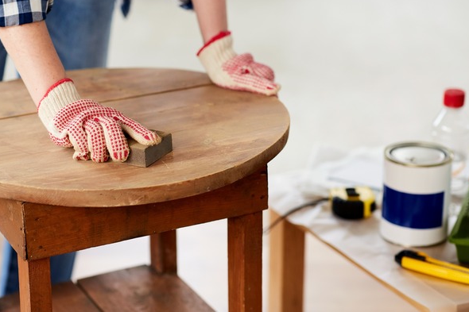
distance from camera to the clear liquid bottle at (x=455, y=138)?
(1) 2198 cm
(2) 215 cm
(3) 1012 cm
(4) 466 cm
2
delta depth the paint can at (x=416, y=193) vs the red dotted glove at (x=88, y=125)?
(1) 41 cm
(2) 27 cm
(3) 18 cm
2
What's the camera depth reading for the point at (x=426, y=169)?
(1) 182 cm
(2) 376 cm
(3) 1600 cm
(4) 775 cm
1
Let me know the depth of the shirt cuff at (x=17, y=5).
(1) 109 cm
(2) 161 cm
2
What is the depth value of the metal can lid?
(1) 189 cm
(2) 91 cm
1
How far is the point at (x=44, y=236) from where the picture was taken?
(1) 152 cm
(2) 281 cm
1
